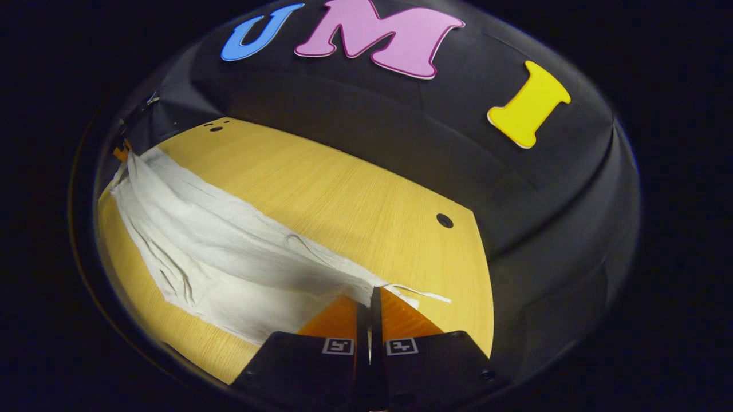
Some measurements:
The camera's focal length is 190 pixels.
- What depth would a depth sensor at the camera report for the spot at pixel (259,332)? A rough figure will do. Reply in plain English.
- Maybe 140 mm.
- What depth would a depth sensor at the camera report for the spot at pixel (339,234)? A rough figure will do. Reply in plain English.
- Maybe 324 mm.
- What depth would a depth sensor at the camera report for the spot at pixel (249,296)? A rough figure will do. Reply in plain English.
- Maybe 172 mm.
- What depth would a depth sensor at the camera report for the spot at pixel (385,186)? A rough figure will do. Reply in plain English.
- Maybe 519 mm.
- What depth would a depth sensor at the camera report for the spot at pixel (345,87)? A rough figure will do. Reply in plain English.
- Maybe 378 mm.
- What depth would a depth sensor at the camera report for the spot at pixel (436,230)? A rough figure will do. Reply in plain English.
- Maybe 442 mm.
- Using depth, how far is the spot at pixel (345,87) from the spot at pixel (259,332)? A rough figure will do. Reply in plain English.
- It comes to 589 mm.
